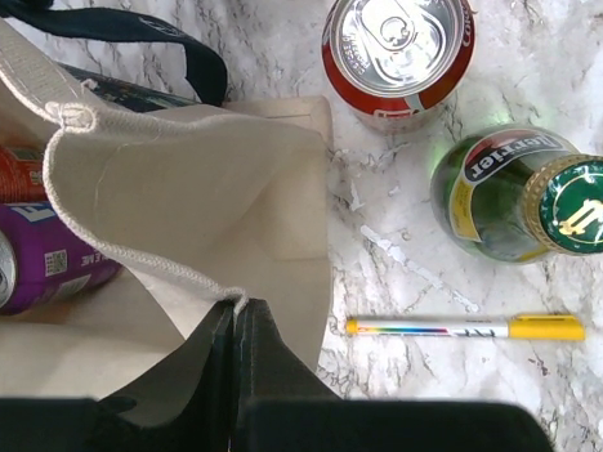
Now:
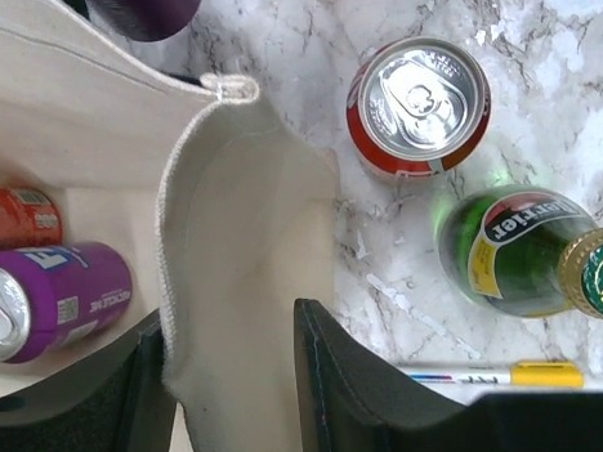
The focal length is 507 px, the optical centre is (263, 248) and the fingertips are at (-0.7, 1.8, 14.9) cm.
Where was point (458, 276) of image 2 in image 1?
[446, 223]
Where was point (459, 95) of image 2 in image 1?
[436, 25]
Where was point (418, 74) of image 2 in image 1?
[392, 4]
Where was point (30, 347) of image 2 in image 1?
[17, 298]
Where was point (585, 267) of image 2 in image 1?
[543, 196]
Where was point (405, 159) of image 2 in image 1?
[381, 97]
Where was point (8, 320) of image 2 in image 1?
out of view
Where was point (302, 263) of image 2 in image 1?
[295, 213]
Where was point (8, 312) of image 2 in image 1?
out of view
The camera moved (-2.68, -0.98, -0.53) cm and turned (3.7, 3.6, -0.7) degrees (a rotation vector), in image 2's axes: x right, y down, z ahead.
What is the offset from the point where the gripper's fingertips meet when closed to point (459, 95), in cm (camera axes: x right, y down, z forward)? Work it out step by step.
Match in image 1: (436, 25)
Lens distortion: small
Without the rotation = (436, 25) rotated by (-3.7, -3.6, 0.7) degrees = (400, 69)
Parallax in x = 400 − 459 = -59 px
Pixels from centre = 400 − 263 = 137 px
Depth = (focal length × move right − pixels from centre × move ahead) ÷ parallax = (507 × (-2.68) − 137 × (-0.53)) ÷ (-59) = (-1358.76 − (-72.61)) ÷ (-59) = -1286.15 ÷ (-59) = 21.8 cm
Right of the camera = (x − centre x) × depth ÷ focal length = (459 − 263) × 21.8 ÷ 507 = 8.4 cm
Down from the camera = (y − centre y) × depth ÷ focal length = (95 − 248) × 21.8 ÷ 507 = -6.6 cm
From the fingertips = (right, down, depth) − fingertips = (8.4, -6.6, 21.8) − (-0.7, 1.8, 14.9) = (9.1, -8.4, 6.9) cm
Is that point where the fingertips would close? no
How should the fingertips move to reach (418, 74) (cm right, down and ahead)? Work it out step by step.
Match in image 1: (392, 4)
Lens distortion: small
Without the rotation = (392, 4) rotated by (-3.7, -3.6, 0.7) degrees = (358, 47)
Parallax in x = 358 − 418 = -60 px
Pixels from centre = 358 − 263 = 95 px
Depth = (focal length × move right − pixels from centre × move ahead) ÷ parallax = (507 × (-2.68) − 95 × (-0.53)) ÷ (-60) = (-1358.76 − (-50.35)) ÷ (-60) = -1308.41 ÷ (-60) = 21.8 cm
Right of the camera = (x − centre x) × depth ÷ focal length = (418 − 263) × 21.8 ÷ 507 = 6.7 cm
Down from the camera = (y − centre y) × depth ÷ focal length = (74 − 248) × 21.8 ÷ 507 = -7.5 cm
From the fingertips = (right, down, depth) − fingertips = (6.7, -7.5, 21.8) − (-0.7, 1.8, 14.9) = (7.4, -9.3, 6.9) cm
Is that point where the fingertips would close? no
